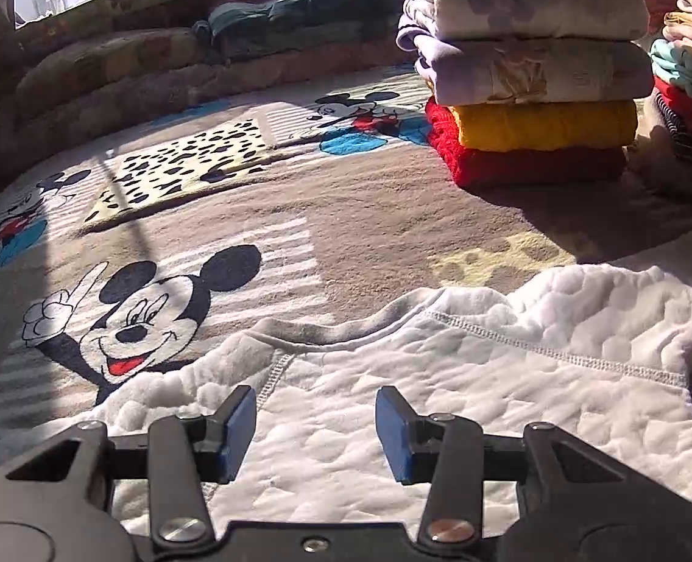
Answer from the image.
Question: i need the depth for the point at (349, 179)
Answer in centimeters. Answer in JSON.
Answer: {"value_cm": 49.8}

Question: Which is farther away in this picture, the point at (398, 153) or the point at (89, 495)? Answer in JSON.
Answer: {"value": "point at (398, 153)"}

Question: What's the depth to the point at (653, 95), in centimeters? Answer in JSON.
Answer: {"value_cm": 47.6}

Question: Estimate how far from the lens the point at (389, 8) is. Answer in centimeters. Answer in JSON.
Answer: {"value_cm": 109.6}

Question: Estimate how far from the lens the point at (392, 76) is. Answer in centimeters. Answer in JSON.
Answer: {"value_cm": 96.5}

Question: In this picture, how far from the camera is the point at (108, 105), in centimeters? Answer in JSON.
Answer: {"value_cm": 102.2}

